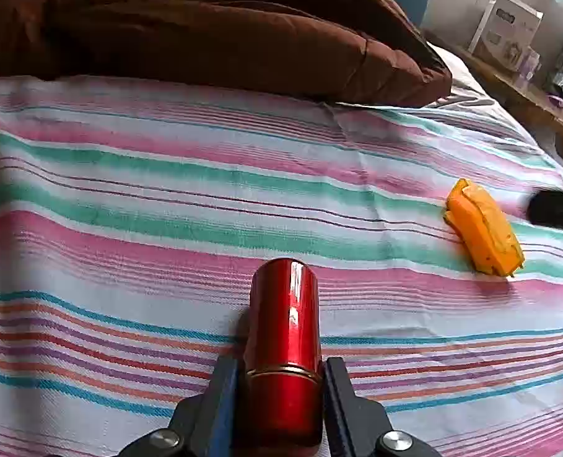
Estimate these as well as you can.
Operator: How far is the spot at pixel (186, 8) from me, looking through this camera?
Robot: 264 mm
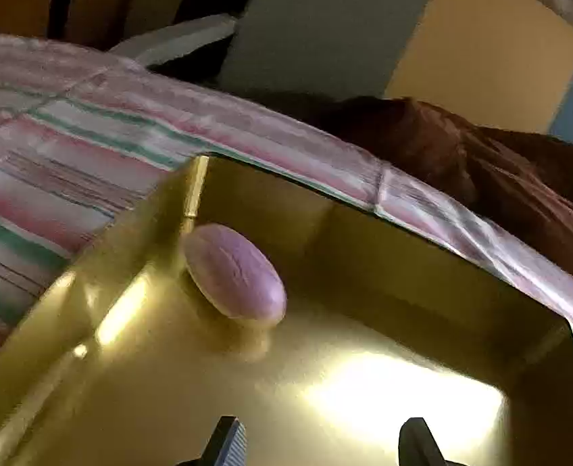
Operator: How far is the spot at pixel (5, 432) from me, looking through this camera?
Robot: 124 mm
